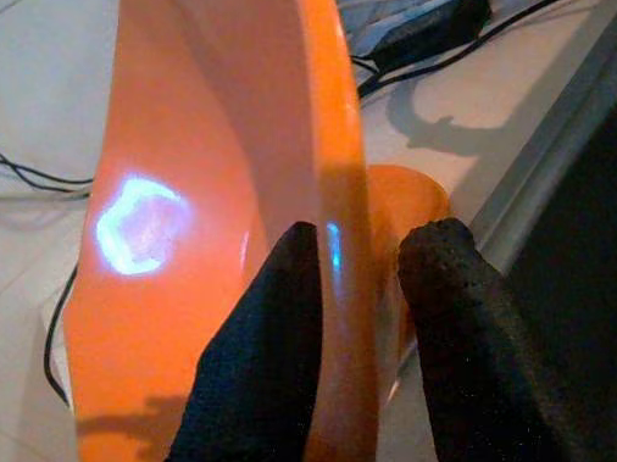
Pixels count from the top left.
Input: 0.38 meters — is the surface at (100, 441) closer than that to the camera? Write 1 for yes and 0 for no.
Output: 1
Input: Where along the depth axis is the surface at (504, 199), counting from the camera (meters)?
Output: Around 0.279 meters.
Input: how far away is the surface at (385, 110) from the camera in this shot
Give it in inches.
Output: Around 18.8 inches.
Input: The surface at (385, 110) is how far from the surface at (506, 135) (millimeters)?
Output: Around 174 millimeters.
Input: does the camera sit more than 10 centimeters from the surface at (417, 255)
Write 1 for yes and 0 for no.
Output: 0
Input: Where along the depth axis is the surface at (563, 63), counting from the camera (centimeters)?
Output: Around 34.2 centimeters.
